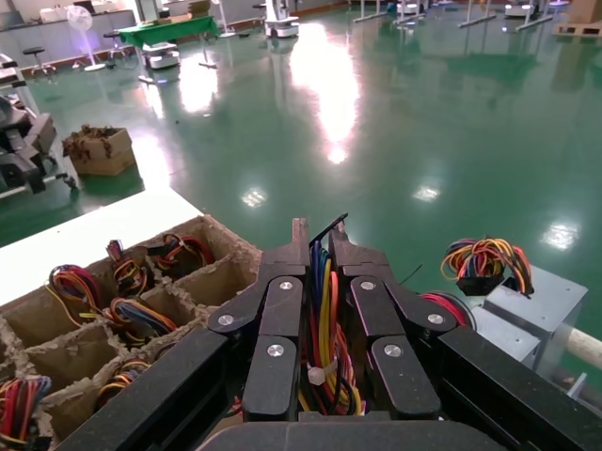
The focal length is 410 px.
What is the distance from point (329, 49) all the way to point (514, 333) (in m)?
6.250

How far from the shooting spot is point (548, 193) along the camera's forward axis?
2.575m

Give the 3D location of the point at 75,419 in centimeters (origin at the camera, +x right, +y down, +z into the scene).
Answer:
(-23.2, 20.0, 41.2)

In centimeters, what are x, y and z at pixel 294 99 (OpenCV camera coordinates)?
(-6.7, -133.1, 432.8)

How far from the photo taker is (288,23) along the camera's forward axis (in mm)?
7097

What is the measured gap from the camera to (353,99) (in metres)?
4.207

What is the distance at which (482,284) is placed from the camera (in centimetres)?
45.8

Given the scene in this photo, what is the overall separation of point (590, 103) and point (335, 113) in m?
2.282

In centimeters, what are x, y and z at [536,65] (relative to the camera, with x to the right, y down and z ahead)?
(268.2, -182.8, 471.6)

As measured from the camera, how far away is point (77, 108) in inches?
182.89

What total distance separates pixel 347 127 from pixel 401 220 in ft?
4.763

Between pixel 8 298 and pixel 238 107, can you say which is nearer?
pixel 8 298

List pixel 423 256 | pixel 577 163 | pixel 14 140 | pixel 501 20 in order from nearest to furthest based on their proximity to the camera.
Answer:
1. pixel 14 140
2. pixel 423 256
3. pixel 577 163
4. pixel 501 20

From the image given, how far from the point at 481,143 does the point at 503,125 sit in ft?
1.380

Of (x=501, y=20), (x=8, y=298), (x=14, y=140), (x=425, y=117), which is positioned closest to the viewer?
(x=14, y=140)

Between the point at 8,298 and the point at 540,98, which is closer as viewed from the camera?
the point at 8,298

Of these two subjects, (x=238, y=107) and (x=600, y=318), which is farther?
(x=238, y=107)

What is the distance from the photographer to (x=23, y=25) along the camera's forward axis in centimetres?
594.2

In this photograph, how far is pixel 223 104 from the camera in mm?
4343

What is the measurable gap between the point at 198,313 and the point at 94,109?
15.913ft

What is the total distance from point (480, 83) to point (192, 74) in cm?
353.0

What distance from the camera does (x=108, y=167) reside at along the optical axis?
3.183 m

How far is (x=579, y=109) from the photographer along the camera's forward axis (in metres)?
3.634
